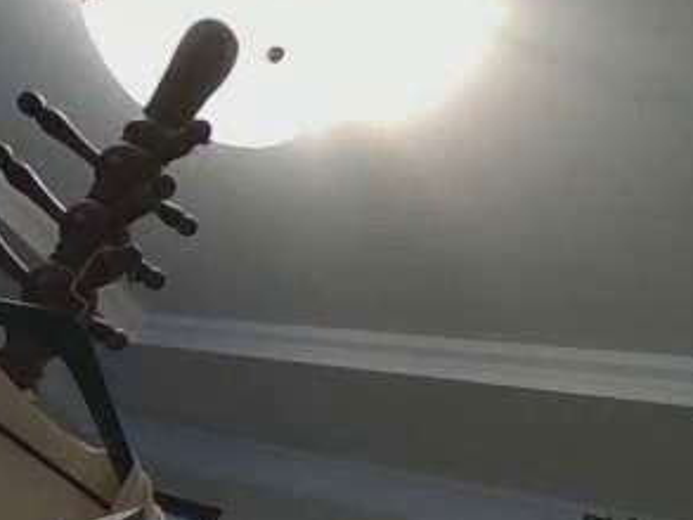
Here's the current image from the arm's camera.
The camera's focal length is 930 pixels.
From where this photo was taken, how far away is the spot at x=632, y=143? Measure in centimetres. Don't use digits.

Two hundred thirty centimetres.

Distance of the spot at x=441, y=225 from the lens? Measure in centimetres. Don't use digits.

Two hundred ninety centimetres.

depth from camera for the spot at x=372, y=171
Measure in centimetres. Don't use digits.

Two hundred eighty-one centimetres.

